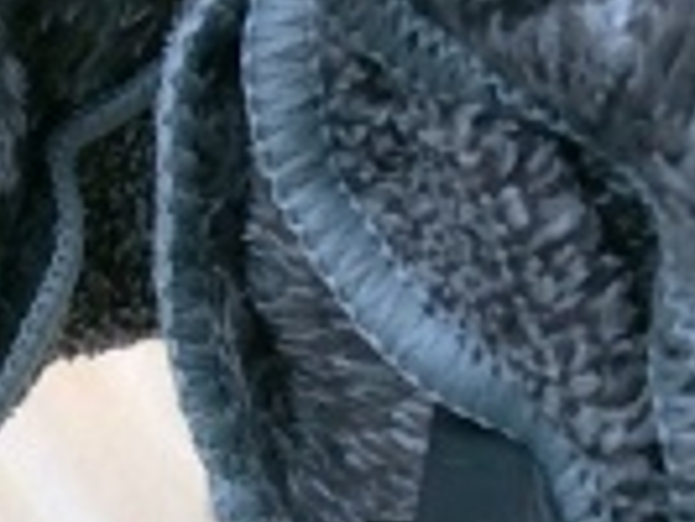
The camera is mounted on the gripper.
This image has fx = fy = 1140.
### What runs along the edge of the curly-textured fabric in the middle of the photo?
A blue-grey stitched border

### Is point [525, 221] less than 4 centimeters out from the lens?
Nope.

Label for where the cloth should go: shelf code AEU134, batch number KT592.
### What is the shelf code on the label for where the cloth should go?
AEU134

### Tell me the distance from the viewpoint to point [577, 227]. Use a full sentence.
As far as I can tell, point [577, 227] is 8.2 centimeters from the camera.

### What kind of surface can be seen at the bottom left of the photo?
A pale, cream-coloured surface

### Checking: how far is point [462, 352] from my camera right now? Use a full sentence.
The camera is separated from point [462, 352] by 8.8 centimeters.

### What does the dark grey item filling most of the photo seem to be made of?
It seems to be made of soft, fluffy fabric.

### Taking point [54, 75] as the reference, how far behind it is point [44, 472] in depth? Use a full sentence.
The front-to-back separation from point [54, 75] back to point [44, 472] is 12.3 centimeters.

